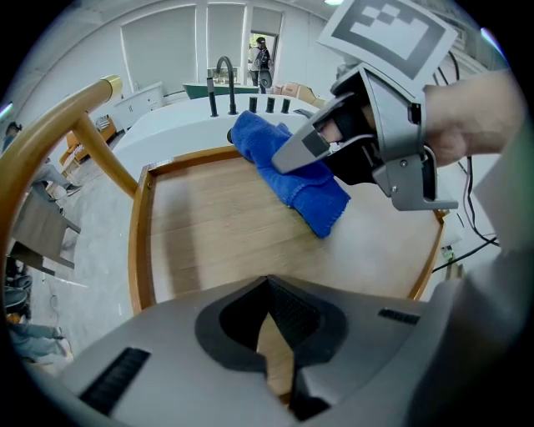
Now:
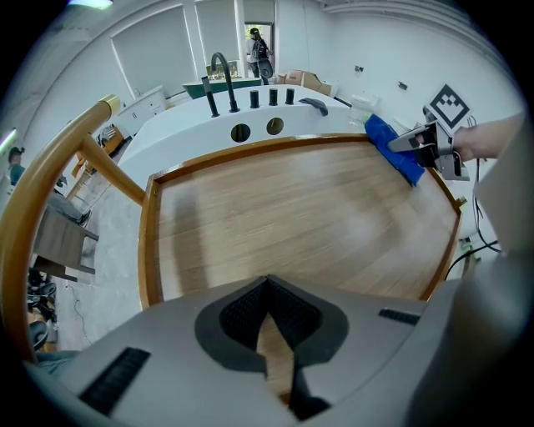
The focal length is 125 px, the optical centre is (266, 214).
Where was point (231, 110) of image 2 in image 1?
[230, 112]
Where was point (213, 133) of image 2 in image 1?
[210, 132]
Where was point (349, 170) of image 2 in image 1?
hidden
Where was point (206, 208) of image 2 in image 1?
[204, 205]
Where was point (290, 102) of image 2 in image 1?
[286, 112]
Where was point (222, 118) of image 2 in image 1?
[221, 119]
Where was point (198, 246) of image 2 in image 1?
[193, 244]
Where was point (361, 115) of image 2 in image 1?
hidden
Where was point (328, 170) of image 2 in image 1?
hidden
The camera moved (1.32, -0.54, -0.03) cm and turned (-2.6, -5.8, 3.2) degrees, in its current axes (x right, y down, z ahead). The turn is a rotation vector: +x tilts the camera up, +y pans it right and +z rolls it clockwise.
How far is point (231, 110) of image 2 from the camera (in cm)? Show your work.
In image 1: (230, 112)
Lens distortion: too large to triangulate
Estimated depth ~ 50.1 cm
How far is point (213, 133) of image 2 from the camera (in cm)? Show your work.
In image 1: (210, 132)
Lens distortion: too large to triangulate
Estimated depth ~ 53.2 cm
